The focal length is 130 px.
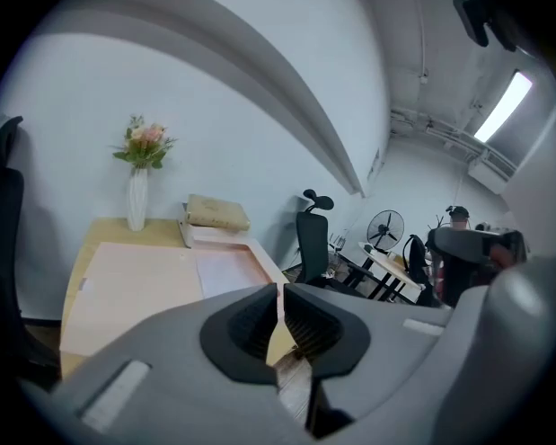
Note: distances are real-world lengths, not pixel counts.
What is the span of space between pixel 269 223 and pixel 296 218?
0.217 meters

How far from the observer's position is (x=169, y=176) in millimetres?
429

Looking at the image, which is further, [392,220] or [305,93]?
[392,220]

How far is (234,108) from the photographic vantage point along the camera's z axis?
0.459 m

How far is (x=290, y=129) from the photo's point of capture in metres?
0.713

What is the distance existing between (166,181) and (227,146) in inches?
11.61

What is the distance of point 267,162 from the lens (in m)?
0.727

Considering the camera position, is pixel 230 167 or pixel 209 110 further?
pixel 230 167

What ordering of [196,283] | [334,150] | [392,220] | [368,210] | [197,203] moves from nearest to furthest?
[196,283] < [197,203] < [334,150] < [392,220] < [368,210]

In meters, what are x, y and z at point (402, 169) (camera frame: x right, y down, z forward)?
(2.756, -1.156, 2.226)

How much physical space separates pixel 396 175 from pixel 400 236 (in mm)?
1363

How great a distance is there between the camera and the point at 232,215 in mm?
490

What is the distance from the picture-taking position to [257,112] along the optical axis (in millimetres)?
532

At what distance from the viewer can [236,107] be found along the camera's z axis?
460 millimetres

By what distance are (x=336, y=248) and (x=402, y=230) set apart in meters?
1.404

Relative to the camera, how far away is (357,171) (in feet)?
4.729

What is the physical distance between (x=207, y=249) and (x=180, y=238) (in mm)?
116

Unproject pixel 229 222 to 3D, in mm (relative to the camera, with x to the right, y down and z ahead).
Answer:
(-170, 0, 461)

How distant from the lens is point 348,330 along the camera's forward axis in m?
0.047

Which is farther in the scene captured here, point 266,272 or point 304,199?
point 304,199

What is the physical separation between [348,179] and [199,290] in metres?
2.134

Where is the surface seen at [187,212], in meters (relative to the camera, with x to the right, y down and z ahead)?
(-0.282, -0.029, 0.377)

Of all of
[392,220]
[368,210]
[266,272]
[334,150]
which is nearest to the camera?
[266,272]
